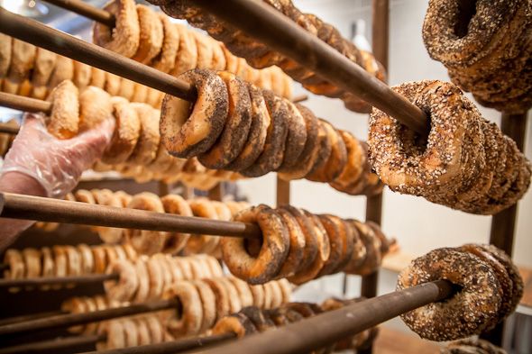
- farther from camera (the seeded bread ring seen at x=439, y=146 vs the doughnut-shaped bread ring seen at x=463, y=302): the doughnut-shaped bread ring
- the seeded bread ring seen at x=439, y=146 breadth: 10.7cm
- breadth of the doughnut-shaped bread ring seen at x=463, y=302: 10.8cm
